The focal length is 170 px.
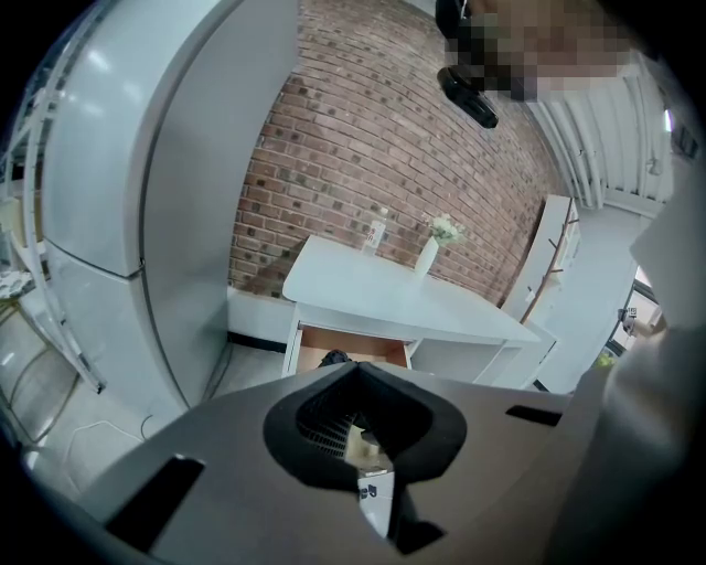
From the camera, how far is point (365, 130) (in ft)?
1.994

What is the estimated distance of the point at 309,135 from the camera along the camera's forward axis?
0.573 meters

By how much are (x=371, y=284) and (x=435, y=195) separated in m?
0.729

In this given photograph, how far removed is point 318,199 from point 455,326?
71.5 cm

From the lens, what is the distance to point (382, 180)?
2.365 ft

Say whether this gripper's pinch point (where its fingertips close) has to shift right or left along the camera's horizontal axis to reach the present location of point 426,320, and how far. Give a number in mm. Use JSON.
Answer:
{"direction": "right", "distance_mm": 143}

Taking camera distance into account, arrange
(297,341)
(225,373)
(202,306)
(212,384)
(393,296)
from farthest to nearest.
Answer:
(225,373), (212,384), (202,306), (393,296), (297,341)

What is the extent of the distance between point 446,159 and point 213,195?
1066 millimetres

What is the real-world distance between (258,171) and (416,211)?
0.786 m

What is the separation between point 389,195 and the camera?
0.759 m

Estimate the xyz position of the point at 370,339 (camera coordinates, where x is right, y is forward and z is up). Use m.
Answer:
(0.037, 0.386, -0.140)

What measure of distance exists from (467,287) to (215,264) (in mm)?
1515

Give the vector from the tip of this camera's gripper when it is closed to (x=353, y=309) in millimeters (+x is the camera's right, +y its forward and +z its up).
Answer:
(-10, 153, 8)

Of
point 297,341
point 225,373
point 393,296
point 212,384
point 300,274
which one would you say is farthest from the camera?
point 225,373

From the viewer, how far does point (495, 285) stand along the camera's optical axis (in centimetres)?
121.7

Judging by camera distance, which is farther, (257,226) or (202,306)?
(257,226)

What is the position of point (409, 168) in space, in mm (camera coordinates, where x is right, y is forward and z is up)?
(274, 717, 563)

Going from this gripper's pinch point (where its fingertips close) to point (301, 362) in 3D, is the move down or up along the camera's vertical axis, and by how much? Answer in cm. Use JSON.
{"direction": "down", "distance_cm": 15.0}

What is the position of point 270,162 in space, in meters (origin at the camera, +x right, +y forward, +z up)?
(-0.363, 0.587, 0.512)

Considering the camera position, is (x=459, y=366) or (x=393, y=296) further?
(x=459, y=366)

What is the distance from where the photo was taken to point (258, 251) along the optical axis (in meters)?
0.730

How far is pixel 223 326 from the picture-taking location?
2.366 feet

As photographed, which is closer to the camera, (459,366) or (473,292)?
(459,366)

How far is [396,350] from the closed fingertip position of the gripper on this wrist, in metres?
0.383

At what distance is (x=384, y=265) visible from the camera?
71.1 centimetres

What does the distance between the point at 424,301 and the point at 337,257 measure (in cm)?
29.7

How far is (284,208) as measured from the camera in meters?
0.681
